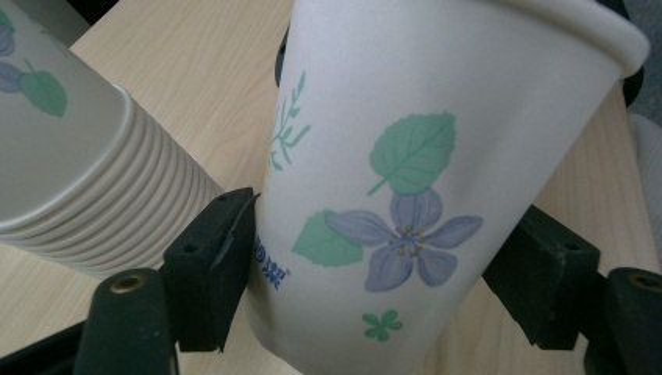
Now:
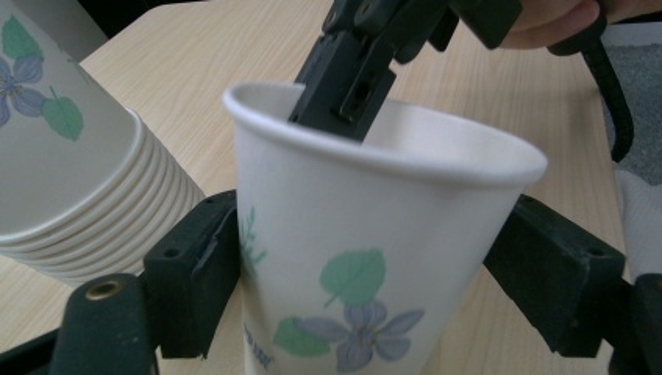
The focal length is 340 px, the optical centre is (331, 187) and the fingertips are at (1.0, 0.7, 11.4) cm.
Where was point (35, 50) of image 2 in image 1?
[3, 21]
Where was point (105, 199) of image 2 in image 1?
[101, 177]
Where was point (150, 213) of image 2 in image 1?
[150, 191]
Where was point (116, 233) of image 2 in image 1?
[116, 214]
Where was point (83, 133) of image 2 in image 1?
[68, 109]
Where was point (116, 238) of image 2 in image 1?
[116, 219]
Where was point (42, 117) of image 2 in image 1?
[21, 93]
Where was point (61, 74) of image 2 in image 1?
[35, 46]
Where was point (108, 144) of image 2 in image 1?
[97, 120]
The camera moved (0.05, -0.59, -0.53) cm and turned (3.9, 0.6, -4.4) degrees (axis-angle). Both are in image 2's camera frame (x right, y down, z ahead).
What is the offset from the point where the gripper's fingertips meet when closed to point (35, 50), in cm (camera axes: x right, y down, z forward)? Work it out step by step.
In image 1: (3, 21)
Lens distortion: small
Corrected for the turn = (3, 21) rotated by (-3.9, -0.6, 4.4) degrees = (20, 23)
Disparity in y = 23 - 50 = -27 px
Pixels from centre = 23 - 187 = -164 px
Depth = (focal length * move down - pixels from centre * move ahead) / disparity = (340 * (-0.59) - (-164) * (-0.53)) / (-27) = (-200.6 - 86.92) / (-27) = -287.52 / (-27) = 10.6 cm
Right of the camera = (x - centre x) * depth / focal length = (35 - 331) * 10.6 / 340 = -9.2 cm
Down from the camera = (y - centre y) * depth / focal length = (50 - 187) * 10.6 / 340 = -4.3 cm
Offset = (right, down, depth) - fingertips = (-9.2, -4.3, 10.6) - (1.0, 0.7, 11.4) = (-10.2, -5.0, -0.8) cm
Would closing now pinch that exact spot? no
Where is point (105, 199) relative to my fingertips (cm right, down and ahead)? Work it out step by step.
In image 1: (101, 177)
Lens distortion: small
Corrected for the turn = (101, 177) rotated by (-3.9, -0.6, 4.4) degrees = (97, 182)
Disparity in y = 182 - 199 = -17 px
Pixels from centre = 182 - 187 = -5 px
Depth = (focal length * move down - pixels from centre * move ahead) / disparity = (340 * (-0.59) - (-5) * (-0.53)) / (-17) = (-200.6 - 2.65) / (-17) = -203.25 / (-17) = 12.0 cm
Right of the camera = (x - centre x) * depth / focal length = (105 - 331) * 12.0 / 340 = -8.0 cm
Down from the camera = (y - centre y) * depth / focal length = (199 - 187) * 12.0 / 340 = 0.4 cm
Offset = (right, down, depth) - fingertips = (-8.0, 0.4, 12.0) - (1.0, 0.7, 11.4) = (-9.0, -0.3, 0.6) cm
Would closing now pinch that exact spot? no
